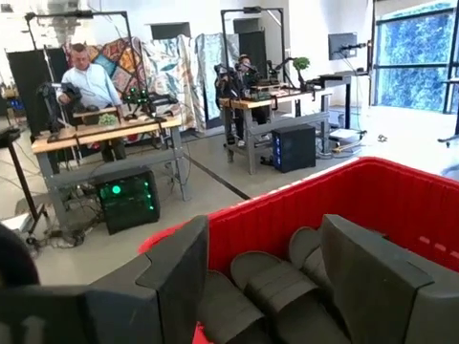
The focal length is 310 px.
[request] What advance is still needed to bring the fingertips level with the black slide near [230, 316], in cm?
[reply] The black slide near [230, 316]: 23.6 cm.
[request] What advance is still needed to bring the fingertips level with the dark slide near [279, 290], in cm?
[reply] The dark slide near [279, 290]: 27.8 cm.
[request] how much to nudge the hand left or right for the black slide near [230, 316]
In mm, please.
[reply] It comes to 21 mm to the left.
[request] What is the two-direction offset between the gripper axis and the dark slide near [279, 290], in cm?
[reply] It's 5.0 cm to the right and 26.3 cm down in the gripper's frame.
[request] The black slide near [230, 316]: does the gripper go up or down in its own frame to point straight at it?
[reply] Move the gripper down.
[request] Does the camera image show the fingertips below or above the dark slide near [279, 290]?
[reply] The fingertips appear above the dark slide near [279, 290] in the camera image.
